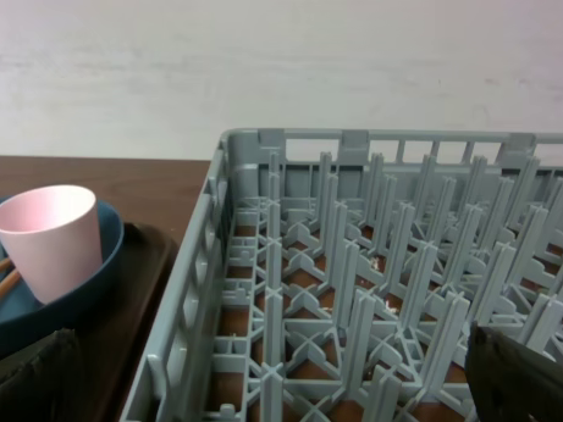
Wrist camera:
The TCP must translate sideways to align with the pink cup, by 15.8 centimetres left.
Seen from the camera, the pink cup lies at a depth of 28.1 centimetres.
